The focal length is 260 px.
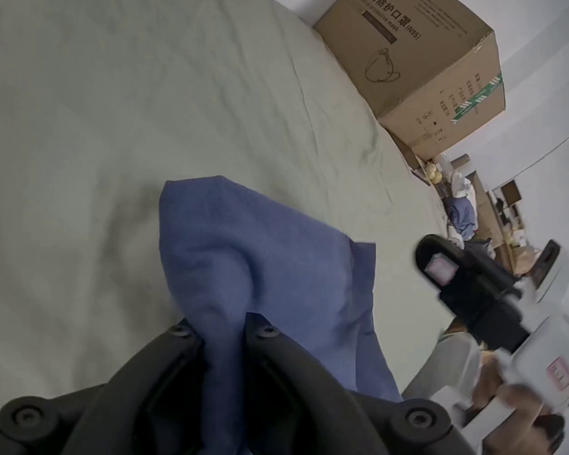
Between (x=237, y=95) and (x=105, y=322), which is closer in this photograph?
(x=105, y=322)

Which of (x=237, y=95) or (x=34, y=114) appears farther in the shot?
(x=237, y=95)

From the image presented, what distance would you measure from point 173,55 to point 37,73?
0.158 m

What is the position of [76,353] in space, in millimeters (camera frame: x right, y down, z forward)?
(-108, 74, 97)

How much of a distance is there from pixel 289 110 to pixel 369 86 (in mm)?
577

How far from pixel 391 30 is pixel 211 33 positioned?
0.714 metres

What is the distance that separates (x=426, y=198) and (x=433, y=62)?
41.9 cm

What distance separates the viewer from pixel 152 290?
0.144 meters

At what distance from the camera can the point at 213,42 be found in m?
0.295

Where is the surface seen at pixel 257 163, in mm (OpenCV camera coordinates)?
(-26, -64, 255)

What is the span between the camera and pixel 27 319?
0.083 meters

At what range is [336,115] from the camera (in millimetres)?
477

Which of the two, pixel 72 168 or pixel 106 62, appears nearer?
pixel 72 168

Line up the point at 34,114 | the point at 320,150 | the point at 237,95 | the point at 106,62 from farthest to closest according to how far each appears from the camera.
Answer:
the point at 320,150, the point at 237,95, the point at 106,62, the point at 34,114

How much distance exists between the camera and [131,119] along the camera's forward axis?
0.170 metres

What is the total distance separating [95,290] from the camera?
11.8cm

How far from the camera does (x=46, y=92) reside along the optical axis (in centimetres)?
11.9

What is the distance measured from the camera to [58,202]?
11.5 cm

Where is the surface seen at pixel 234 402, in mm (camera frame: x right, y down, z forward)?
(-15, 65, 81)

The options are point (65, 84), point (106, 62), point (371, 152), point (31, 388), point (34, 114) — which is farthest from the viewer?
point (371, 152)

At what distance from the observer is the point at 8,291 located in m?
0.078

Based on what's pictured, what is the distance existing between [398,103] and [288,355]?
81.8 centimetres

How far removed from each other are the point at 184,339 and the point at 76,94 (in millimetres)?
204
